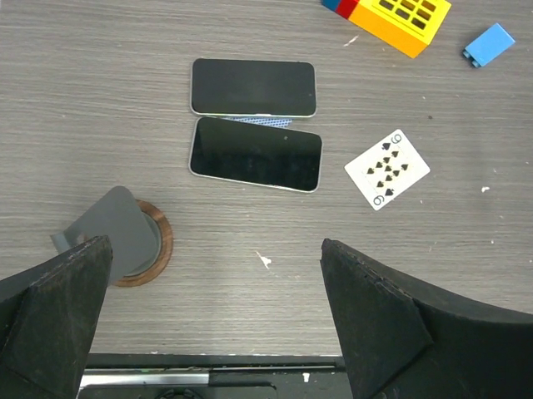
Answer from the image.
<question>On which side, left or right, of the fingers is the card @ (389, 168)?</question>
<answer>For the card @ (389, 168), it's right.</answer>
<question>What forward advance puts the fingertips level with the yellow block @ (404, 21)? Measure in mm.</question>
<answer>About 347 mm.</answer>
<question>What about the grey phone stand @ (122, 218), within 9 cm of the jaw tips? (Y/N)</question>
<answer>N</answer>
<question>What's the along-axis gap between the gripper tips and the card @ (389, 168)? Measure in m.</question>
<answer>The card @ (389, 168): 0.218 m.</answer>
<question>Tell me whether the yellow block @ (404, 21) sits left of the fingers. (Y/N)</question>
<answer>N</answer>
